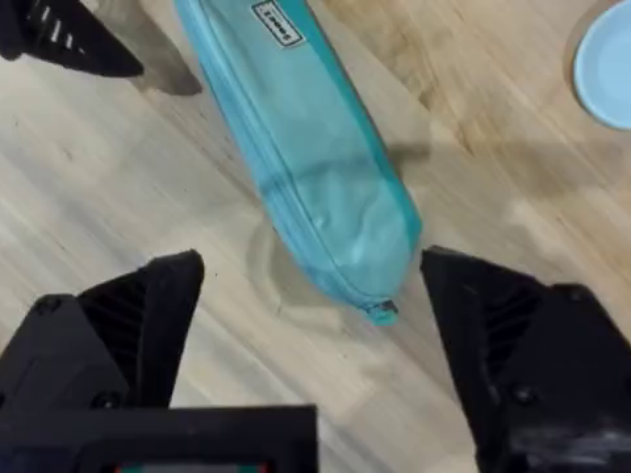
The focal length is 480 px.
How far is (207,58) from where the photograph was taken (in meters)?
0.256

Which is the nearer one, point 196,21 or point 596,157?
point 196,21

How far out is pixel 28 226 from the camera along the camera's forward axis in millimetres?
385

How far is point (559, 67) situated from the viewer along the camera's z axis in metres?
0.318

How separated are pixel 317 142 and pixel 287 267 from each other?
12.7cm

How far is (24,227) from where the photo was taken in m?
0.386

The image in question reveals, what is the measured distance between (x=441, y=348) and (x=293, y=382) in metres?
0.119

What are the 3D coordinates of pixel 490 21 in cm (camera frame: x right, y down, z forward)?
(11.6, -14.2, 31.7)

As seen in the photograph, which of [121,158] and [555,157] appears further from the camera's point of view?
[121,158]

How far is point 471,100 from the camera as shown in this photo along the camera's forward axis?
0.328 metres

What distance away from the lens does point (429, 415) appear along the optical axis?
37.9 cm

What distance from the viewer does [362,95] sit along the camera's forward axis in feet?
1.102

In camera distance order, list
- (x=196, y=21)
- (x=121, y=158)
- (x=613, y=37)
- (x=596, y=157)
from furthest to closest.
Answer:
(x=121, y=158), (x=596, y=157), (x=613, y=37), (x=196, y=21)

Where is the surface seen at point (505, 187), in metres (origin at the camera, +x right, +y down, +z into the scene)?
(0.133, -0.035, 0.338)

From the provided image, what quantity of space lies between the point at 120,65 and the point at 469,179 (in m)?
0.237

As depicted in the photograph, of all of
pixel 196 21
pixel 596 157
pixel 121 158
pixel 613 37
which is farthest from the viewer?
pixel 121 158

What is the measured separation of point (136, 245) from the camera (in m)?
0.378

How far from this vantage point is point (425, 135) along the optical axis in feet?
1.104

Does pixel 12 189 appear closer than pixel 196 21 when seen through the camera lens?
No

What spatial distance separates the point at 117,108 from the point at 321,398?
0.275 meters

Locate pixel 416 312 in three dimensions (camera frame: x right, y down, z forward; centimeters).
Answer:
(7.5, 5.7, 36.3)

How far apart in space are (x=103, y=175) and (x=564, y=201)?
0.339 metres

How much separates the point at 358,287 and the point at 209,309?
0.490 ft
